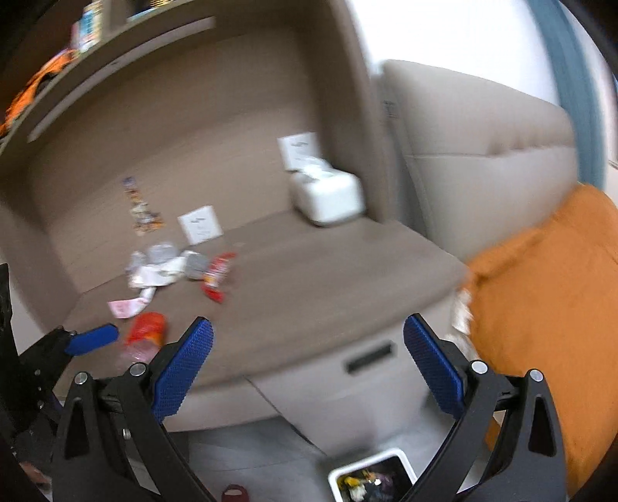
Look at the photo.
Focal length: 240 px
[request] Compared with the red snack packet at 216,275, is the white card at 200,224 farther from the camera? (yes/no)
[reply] yes
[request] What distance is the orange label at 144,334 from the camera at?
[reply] About 251 mm.
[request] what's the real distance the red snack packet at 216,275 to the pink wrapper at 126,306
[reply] About 235 mm.
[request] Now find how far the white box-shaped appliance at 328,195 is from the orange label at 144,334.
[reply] It comes to 390 mm.
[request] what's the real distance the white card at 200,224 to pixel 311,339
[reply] Approximately 451 mm.
